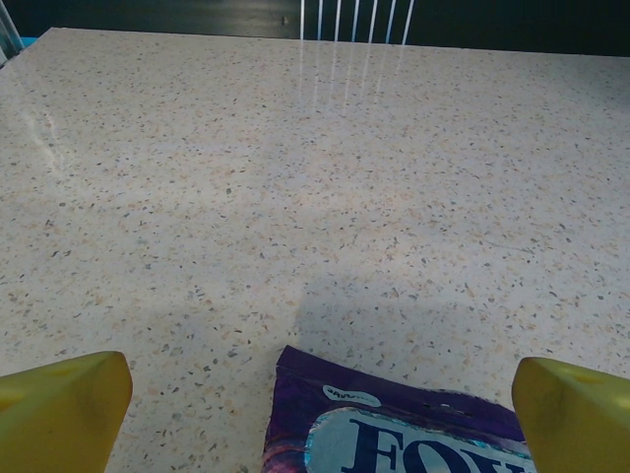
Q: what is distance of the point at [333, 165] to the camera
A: Around 26.8 cm.
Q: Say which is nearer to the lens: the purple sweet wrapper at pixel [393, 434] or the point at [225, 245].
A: The purple sweet wrapper at pixel [393, 434].
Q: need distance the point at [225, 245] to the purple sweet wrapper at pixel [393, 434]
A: Around 13.1 cm.
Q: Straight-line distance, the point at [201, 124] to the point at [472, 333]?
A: Around 23.7 cm.
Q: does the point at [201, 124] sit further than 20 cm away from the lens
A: Yep.
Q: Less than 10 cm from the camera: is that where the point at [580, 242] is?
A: Nope.
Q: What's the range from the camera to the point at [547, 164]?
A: Around 28.1 cm.
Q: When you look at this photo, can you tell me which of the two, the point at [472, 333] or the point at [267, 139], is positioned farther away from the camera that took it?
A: The point at [267, 139].
